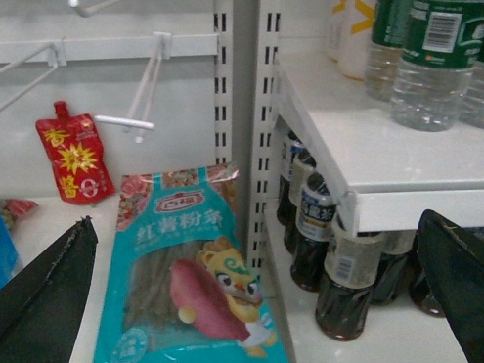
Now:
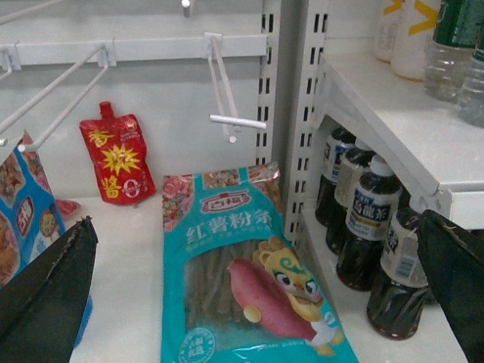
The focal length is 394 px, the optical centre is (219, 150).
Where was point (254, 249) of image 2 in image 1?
[199, 250]
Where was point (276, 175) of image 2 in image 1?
[235, 175]
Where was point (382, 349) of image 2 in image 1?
[327, 351]
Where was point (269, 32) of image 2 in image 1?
[222, 31]
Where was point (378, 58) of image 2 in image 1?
[330, 57]
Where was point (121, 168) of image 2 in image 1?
[78, 168]
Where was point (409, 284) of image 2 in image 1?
[349, 285]
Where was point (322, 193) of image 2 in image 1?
[281, 193]
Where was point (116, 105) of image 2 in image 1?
[71, 104]
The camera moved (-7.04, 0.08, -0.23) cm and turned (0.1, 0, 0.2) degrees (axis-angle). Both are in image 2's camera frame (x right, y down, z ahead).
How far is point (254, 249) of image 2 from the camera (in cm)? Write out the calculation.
Same point in image 1: (199, 250)
Lens distortion: small
Without the rotation = (199, 250) rotated by (-0.1, 0, -0.2) degrees = (199, 251)
Disparity in x = 199 − 254 = -55 px
Pixels from centre = 199 − 219 = -20 px
Depth = (focal length × move right − pixels from centre × move ahead) / disparity = (394 × (-7.04) − (-20) × (-0.23)) / (-55) = (-2773.76 − 4.6) / (-55) = -2778.36 / (-55) = 50.5 cm
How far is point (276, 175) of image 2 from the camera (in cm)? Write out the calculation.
Same point in image 1: (235, 175)
Lens distortion: small
Without the rotation = (235, 175) rotated by (-0.1, 0, -0.2) degrees = (235, 176)
Disparity in x = 235 − 276 = -41 px
Pixels from centre = 235 − 219 = 16 px
Depth = (focal length × move right − pixels from centre × move ahead) / disparity = (394 × (-7.04) − 16 × (-0.23)) / (-41) = (-2773.76 − (-3.68)) / (-41) = -2770.08 / (-41) = 67.6 cm
